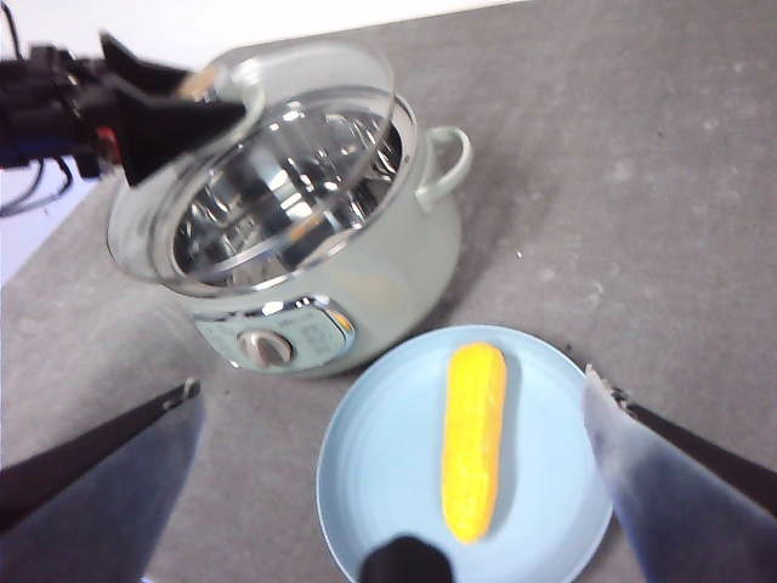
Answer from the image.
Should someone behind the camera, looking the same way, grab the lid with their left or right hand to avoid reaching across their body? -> Left.
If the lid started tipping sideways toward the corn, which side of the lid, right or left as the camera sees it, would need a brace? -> Right.
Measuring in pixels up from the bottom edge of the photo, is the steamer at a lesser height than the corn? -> No.
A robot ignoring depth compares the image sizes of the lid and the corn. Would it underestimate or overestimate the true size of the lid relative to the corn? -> Underestimate.
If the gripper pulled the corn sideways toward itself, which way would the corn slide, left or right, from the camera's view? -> Left.
